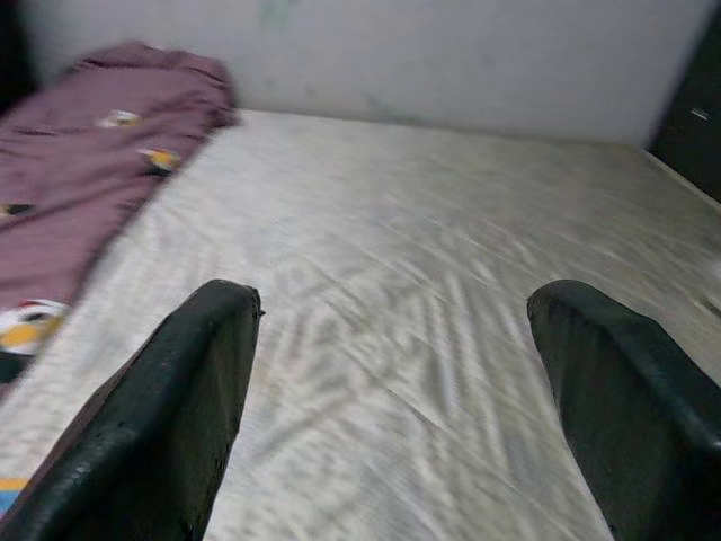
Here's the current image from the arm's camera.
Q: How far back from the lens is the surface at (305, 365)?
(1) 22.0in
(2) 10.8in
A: (1)
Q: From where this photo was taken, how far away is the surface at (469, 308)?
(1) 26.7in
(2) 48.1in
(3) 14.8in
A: (1)
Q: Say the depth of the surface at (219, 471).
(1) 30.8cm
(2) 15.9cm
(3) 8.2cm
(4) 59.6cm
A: (3)
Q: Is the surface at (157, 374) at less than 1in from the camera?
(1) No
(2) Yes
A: (1)
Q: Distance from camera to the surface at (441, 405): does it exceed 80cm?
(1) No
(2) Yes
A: (1)
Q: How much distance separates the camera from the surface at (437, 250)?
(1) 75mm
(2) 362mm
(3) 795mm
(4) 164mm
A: (3)
